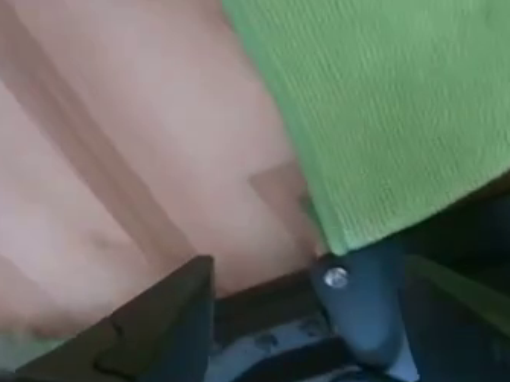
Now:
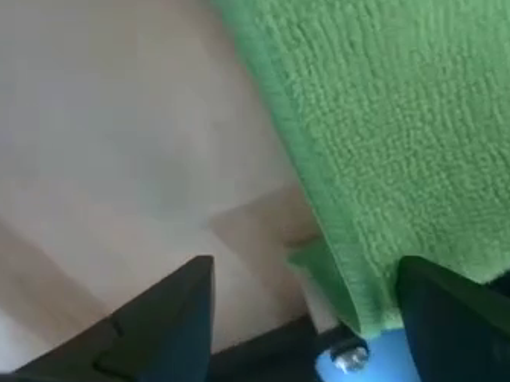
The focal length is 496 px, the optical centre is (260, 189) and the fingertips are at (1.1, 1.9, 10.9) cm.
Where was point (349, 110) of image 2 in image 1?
[325, 108]
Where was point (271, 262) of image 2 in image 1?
[290, 213]
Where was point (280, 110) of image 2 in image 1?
[284, 102]
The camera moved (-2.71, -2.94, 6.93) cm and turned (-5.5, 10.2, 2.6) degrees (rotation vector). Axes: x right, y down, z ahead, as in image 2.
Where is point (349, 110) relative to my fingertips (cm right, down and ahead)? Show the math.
In image 1: (325, 108)
Lens distortion: small
With the camera's turn undone = (325, 108) rotated by (5.5, -10.2, -2.6) degrees = (232, 58)
Parallax in x = 232 - 349 = -117 px
Pixels from centre = 232 - 260 = -28 px
Depth = (focal length × move right - pixels from centre × move ahead) / parallax = (496 × (-2.71) - (-28) × 6.93) / (-117) = (-1344.16 - (-194.04)) / (-117) = -1150.12 / (-117) = 9.8 cm
Right of the camera = (x - centre x) × depth / focal length = (349 - 260) × 9.8 / 496 = 1.8 cm
Down from the camera = (y - centre y) × depth / focal length = (110 - 189) × 9.8 / 496 = -1.6 cm
From the fingertips = (right, down, depth) - fingertips = (1.8, -1.6, 9.8) - (1.1, 1.9, 10.9) = (0.7, -3.5, -1.1) cm
Between the fingers? no
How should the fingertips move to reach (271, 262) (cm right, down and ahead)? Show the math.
In image 1: (290, 213)
Lens distortion: small
With the camera's turn undone = (290, 213) rotated by (5.5, -10.2, -2.6) degrees = (201, 166)
Parallax in y = 166 - 262 = -96 px
Pixels from centre = 166 - 189 = -23 px
Depth = (focal length × move down - pixels from centre × move ahead) / parallax = (496 × (-2.94) - (-23) × 6.93) / (-96) = (-1458.24 - (-159.39)) / (-96) = -1298.85 / (-96) = 13.5 cm
Right of the camera = (x - centre x) × depth / focal length = (271 - 260) × 13.5 / 496 = 0.3 cm
Down from the camera = (y - centre y) × depth / focal length = (262 - 189) × 13.5 / 496 = 2.0 cm
From the fingertips = (right, down, depth) - fingertips = (0.3, 2.0, 13.5) - (1.1, 1.9, 10.9) = (-0.8, 0.1, 2.6) cm
Between the fingers? no
